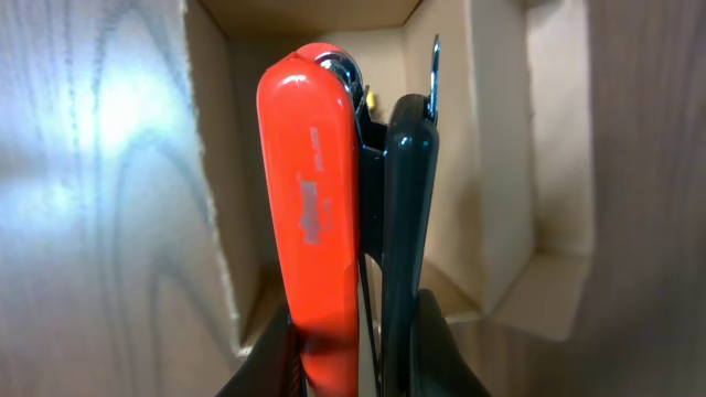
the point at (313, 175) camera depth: 2.4 in.
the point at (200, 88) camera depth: 7.0 in.
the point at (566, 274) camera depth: 12.2 in.
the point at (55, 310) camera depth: 10.5 in.
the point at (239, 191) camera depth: 9.7 in.
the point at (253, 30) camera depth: 9.6 in.
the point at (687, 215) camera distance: 12.3 in.
